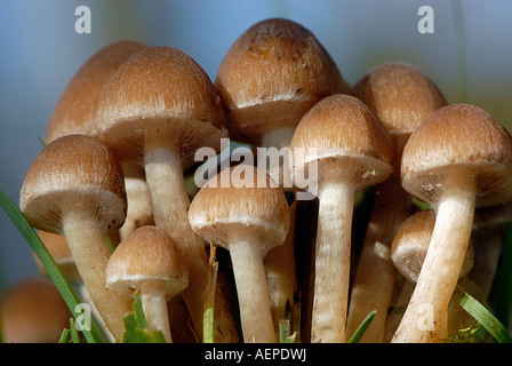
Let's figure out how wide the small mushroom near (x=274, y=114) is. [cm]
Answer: around 2.7 centimeters
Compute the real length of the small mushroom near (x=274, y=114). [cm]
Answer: around 6.8 centimeters
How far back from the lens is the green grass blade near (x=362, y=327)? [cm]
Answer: around 14.1 centimeters
